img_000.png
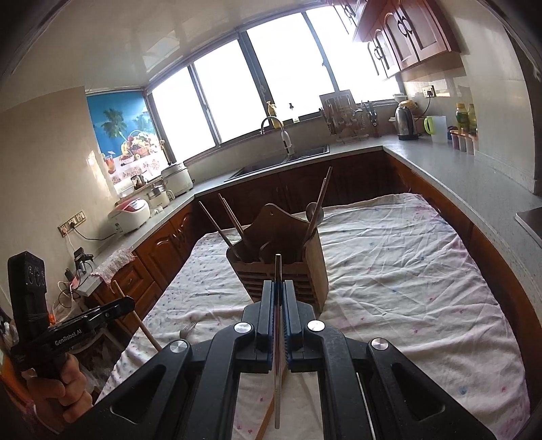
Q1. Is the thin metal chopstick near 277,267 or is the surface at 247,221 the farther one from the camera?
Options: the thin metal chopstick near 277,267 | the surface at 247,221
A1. the surface at 247,221

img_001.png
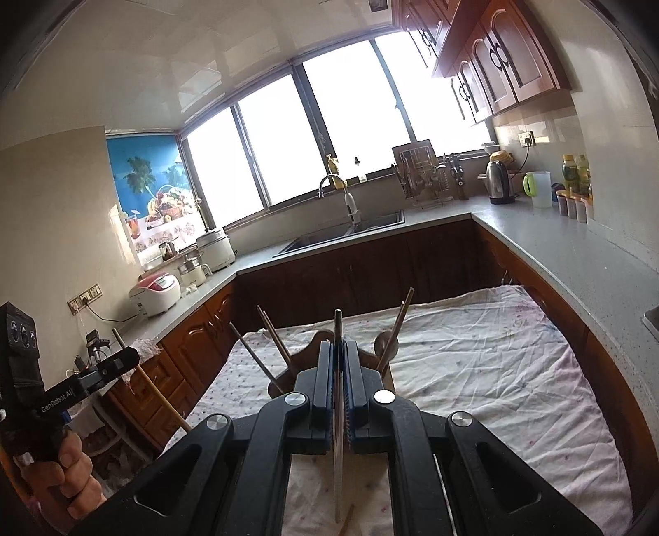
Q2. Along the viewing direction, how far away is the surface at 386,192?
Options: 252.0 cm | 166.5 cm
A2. 166.5 cm

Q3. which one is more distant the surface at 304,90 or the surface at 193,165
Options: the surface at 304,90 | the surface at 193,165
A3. the surface at 193,165

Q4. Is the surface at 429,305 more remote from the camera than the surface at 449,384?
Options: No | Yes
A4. Yes

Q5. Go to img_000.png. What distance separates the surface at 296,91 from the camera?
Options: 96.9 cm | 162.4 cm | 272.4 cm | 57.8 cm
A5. 162.4 cm

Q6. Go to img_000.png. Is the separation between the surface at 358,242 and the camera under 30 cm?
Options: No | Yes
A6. No

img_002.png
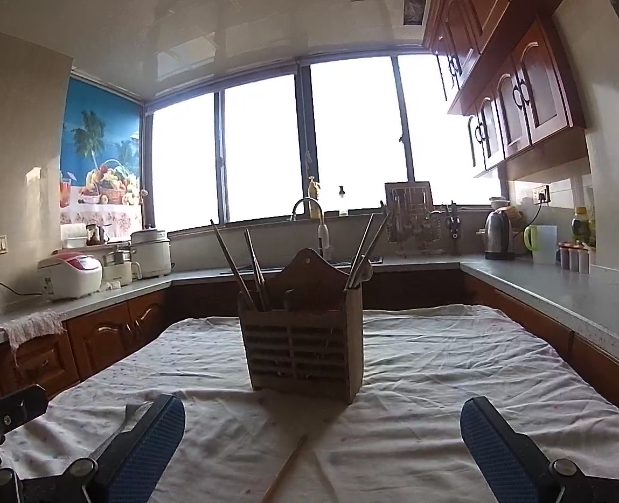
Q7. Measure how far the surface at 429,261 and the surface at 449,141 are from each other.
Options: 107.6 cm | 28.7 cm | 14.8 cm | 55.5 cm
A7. 107.6 cm

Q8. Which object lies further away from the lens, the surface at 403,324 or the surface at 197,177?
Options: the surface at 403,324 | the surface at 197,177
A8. the surface at 197,177

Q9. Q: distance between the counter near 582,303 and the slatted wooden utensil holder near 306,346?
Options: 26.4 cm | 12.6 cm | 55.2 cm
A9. 55.2 cm

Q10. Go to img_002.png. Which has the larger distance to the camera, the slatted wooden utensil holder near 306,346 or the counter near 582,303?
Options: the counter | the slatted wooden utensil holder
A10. the counter

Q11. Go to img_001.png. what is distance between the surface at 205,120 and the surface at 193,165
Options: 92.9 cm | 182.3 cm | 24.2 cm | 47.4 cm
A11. 47.4 cm

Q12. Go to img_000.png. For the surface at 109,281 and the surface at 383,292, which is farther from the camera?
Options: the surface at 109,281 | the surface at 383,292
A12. the surface at 109,281

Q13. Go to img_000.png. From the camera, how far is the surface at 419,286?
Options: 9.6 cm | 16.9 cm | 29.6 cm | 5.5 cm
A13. 29.6 cm

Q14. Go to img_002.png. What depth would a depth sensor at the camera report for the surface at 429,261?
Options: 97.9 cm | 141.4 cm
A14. 141.4 cm

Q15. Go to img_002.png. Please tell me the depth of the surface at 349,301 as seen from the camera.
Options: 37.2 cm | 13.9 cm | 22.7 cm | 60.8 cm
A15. 37.2 cm

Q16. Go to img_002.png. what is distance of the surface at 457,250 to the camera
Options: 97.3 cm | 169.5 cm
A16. 169.5 cm

